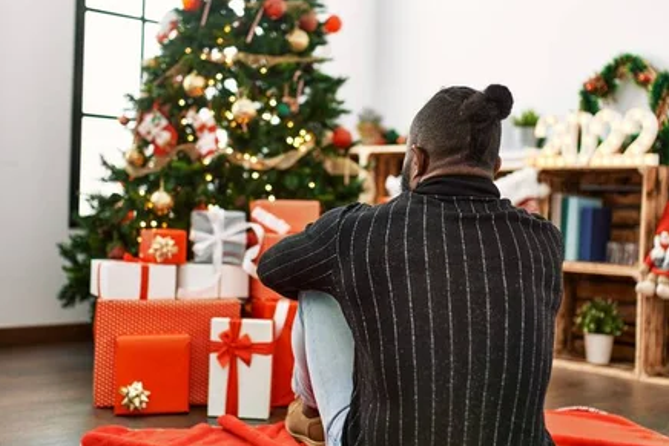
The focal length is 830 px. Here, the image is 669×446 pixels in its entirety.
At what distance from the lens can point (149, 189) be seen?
12.0 feet

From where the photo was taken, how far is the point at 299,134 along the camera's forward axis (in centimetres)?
363

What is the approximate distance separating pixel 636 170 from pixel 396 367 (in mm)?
3338

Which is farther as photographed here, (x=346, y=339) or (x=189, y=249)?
(x=189, y=249)

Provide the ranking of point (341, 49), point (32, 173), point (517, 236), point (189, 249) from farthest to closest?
point (341, 49), point (32, 173), point (189, 249), point (517, 236)

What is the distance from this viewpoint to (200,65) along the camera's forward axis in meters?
3.59

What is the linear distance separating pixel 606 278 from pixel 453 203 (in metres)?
3.40

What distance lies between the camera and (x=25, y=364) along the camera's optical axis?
3.60 metres

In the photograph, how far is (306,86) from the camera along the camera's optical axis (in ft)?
12.3

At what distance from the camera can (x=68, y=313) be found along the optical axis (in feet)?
14.1

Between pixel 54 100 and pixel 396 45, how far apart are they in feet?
7.59

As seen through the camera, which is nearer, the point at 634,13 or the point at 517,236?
the point at 517,236

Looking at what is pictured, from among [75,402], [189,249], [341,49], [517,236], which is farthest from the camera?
[341,49]

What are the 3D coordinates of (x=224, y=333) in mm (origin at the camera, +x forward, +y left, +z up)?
(2752, 363, -366)

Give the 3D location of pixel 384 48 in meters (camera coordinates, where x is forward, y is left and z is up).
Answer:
(5.61, -0.34, 1.19)

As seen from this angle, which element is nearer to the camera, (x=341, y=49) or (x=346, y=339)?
(x=346, y=339)

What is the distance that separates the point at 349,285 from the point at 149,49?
144 inches

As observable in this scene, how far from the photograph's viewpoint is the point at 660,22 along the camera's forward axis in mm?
4184

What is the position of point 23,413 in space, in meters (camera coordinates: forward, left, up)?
(2.72, 1.01, -0.62)

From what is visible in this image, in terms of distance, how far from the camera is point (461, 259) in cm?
126

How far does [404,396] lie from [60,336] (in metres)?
3.38

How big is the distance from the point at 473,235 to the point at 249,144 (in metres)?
2.40

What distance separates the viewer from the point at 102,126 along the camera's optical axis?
446cm
